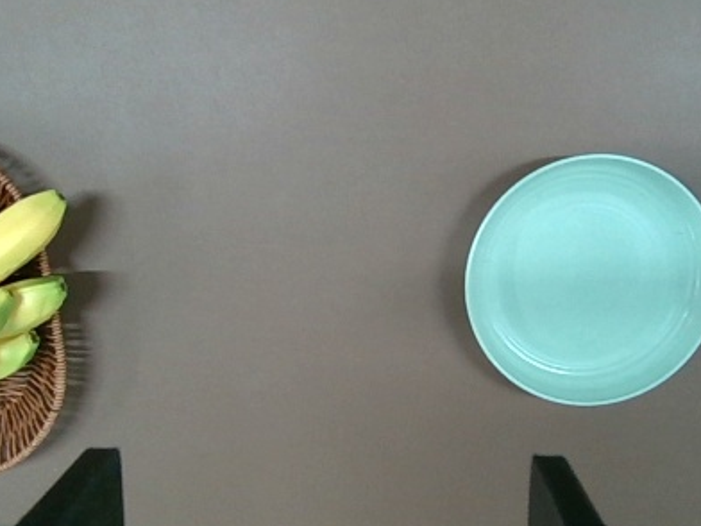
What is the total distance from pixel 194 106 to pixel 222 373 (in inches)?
8.48

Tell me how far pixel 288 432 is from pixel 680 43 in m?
0.438

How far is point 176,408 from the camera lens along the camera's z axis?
58.3 centimetres

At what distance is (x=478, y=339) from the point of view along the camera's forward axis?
0.535 meters

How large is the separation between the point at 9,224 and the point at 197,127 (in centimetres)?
15.0

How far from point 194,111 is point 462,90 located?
20.7 centimetres

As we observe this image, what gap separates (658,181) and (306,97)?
274 mm

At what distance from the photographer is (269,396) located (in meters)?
0.579

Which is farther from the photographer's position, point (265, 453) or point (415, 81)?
point (265, 453)

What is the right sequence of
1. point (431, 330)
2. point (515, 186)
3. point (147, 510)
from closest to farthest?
point (515, 186)
point (431, 330)
point (147, 510)

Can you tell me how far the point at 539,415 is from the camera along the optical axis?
1.888ft

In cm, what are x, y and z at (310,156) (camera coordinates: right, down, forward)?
(-3.1, -8.3, 53.7)

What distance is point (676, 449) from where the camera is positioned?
578 mm

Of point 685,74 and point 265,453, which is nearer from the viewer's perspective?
point 685,74

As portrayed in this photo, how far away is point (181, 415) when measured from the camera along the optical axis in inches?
22.99

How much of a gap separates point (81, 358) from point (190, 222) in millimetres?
147

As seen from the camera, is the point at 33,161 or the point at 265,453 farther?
the point at 265,453

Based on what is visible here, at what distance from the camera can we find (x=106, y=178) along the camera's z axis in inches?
21.41

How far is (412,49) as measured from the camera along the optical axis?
519 mm

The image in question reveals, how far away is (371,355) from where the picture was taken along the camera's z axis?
56.9 cm

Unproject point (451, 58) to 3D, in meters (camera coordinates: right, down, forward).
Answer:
(0.077, -0.156, 0.520)

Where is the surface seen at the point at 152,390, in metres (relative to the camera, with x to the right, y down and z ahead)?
(-0.162, 0.105, 0.580)

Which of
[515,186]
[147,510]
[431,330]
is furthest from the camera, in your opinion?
[147,510]
